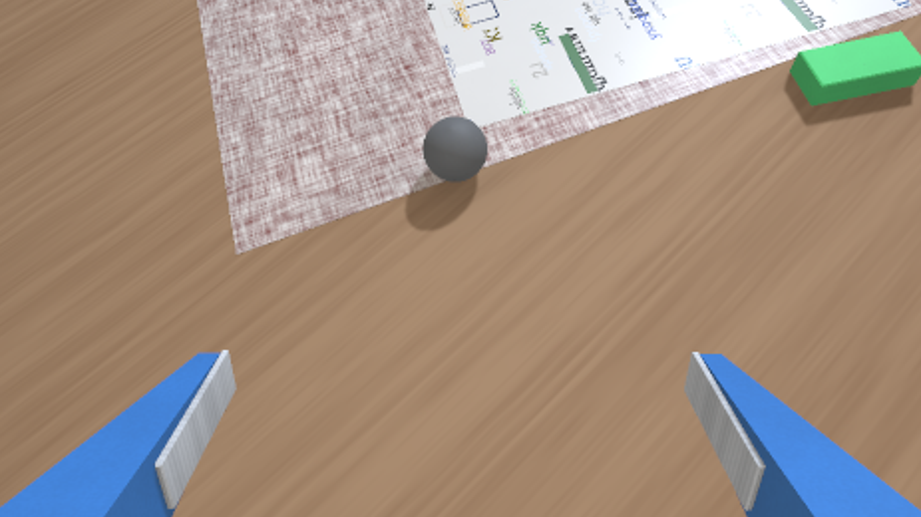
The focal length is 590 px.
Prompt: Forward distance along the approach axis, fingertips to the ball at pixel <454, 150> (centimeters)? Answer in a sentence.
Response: The forward distance from the fingertips along the gripper's axis to the ball at pixel <454, 150> is 20.2 cm.

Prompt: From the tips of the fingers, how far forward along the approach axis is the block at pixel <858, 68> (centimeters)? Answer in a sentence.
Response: Moving straight along its axis, the tool tip reaches the level of the block at pixel <858, 68> after 23.6 cm.

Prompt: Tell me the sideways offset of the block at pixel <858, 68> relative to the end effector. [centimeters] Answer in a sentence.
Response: Measured sideways from the fingers, the position of the block at pixel <858, 68> is 22.8 cm right.

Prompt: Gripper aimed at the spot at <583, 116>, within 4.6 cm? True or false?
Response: False

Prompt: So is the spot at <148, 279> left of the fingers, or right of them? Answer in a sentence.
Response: Relative to my fingers, the spot at <148, 279> is on my left.

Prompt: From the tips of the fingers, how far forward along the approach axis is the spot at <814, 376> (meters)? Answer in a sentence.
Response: The along-axis distance from the fingertips to the spot at <814, 376> works out to 0.107 m.

